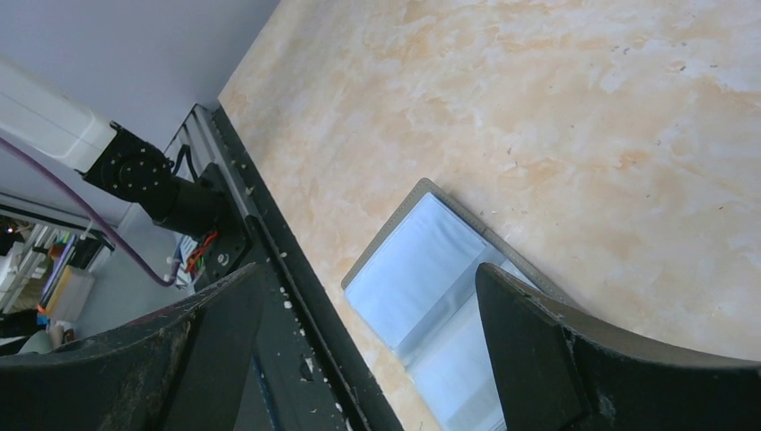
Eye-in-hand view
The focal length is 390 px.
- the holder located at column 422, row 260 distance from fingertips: 4 inches
